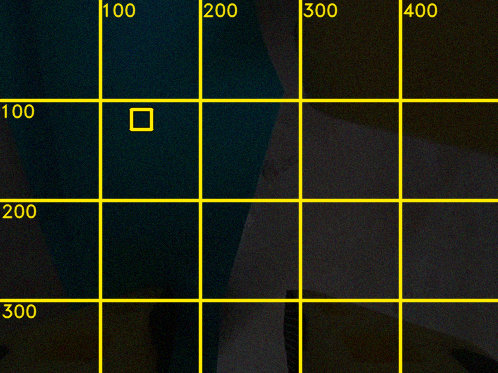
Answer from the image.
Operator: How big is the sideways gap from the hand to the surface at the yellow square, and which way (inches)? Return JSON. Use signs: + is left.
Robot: {"left_in": 0.8}
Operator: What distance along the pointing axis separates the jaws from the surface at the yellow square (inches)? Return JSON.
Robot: {"value_in": 0.7}
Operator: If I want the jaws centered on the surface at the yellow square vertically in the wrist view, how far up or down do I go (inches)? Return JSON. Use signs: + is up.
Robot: {"up_in": 1.6}
